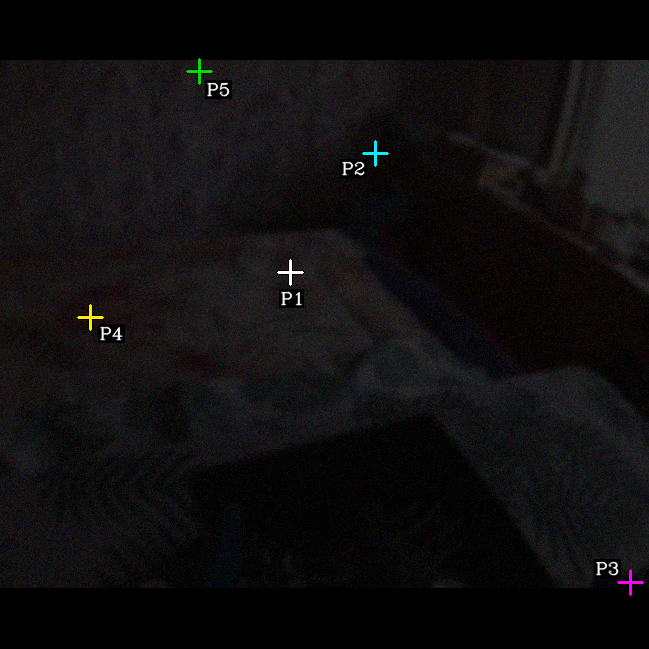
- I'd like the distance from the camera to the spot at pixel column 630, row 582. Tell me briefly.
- It's about 10 cm away.
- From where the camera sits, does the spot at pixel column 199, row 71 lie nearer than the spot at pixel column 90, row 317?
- no
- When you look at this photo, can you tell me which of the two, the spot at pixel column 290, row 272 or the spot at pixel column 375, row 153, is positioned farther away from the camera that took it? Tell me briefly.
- The spot at pixel column 375, row 153 is further away.
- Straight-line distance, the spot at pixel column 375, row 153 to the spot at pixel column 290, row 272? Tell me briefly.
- Around 128 cm, point to point.
